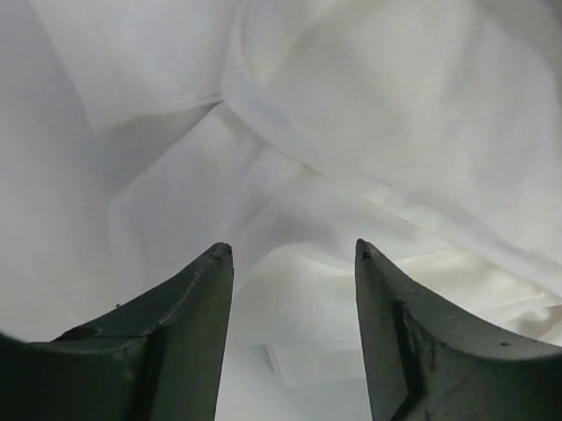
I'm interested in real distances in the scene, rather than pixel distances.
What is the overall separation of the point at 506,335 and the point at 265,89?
0.462 ft

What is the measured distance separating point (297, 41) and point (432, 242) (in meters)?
0.105

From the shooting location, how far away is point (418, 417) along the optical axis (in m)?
0.073

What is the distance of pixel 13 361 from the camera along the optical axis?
0.041 metres

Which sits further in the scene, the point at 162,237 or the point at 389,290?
the point at 162,237

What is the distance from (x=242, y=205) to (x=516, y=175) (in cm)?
12.3

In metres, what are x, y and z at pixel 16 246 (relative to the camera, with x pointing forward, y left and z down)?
(0.239, 0.144, 0.020)

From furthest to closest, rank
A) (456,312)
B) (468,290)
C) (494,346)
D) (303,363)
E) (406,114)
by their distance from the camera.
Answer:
(303,363), (468,290), (406,114), (456,312), (494,346)

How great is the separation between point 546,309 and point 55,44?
10.57 inches

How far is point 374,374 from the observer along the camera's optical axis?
0.112 metres

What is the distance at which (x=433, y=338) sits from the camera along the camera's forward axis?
7.0 cm

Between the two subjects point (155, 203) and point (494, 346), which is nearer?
point (494, 346)

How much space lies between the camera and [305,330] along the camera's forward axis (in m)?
0.235

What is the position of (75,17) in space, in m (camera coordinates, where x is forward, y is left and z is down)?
(0.195, 0.093, -0.087)

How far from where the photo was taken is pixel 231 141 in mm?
206

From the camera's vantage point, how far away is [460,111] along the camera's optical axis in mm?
178

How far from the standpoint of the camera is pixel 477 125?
7.08 inches

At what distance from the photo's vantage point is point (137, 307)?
0.092m

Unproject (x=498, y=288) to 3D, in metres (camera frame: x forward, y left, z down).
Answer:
(0.209, -0.105, 0.037)

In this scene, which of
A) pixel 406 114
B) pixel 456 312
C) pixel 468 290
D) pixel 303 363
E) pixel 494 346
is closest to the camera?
pixel 494 346

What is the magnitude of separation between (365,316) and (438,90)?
103 mm

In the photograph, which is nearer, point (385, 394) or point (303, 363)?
point (385, 394)

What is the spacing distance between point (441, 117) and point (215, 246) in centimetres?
10.7
